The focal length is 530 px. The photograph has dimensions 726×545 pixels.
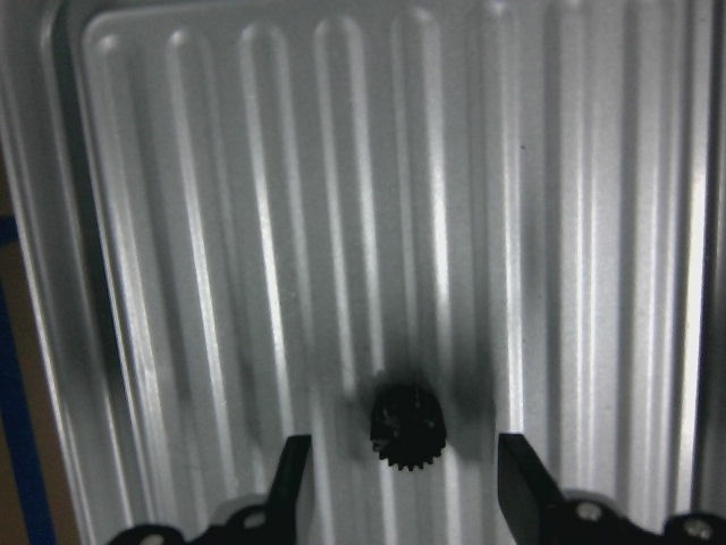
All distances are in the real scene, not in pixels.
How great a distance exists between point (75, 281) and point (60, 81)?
0.056 metres

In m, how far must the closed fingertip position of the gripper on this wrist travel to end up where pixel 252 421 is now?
0.048

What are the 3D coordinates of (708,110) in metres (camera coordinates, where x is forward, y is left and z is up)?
(0.139, -0.091, 0.043)

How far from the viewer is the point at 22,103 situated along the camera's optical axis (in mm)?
141

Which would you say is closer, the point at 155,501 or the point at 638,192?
the point at 638,192

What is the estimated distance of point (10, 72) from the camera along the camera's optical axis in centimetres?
13.8

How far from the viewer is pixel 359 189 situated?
0.487 ft

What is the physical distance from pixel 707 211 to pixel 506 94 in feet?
0.210

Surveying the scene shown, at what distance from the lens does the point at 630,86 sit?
139 millimetres

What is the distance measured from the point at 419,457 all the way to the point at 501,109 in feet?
0.328

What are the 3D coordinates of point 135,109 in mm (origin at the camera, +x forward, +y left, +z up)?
(148, 64, 46)

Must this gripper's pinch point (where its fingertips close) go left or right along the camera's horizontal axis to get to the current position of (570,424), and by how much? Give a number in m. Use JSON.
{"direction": "right", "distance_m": 0.050}

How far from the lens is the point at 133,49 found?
0.474 feet

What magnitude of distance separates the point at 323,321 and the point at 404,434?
4.0 cm

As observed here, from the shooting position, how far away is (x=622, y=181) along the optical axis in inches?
5.67

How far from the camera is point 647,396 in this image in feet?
0.510

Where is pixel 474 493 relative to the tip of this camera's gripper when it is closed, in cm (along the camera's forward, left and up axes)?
(0.4, -2.2, -1.1)

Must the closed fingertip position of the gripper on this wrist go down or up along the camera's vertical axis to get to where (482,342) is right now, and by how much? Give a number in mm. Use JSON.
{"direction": "up", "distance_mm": 37}

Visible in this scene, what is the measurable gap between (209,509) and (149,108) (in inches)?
4.92

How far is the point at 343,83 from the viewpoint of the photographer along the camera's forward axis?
5.64 inches

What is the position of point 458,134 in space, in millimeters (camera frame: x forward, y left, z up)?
(144, -26, 38)

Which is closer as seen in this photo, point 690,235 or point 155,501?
point 690,235

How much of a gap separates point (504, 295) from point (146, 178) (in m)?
0.108

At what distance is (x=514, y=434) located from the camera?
0.151 m
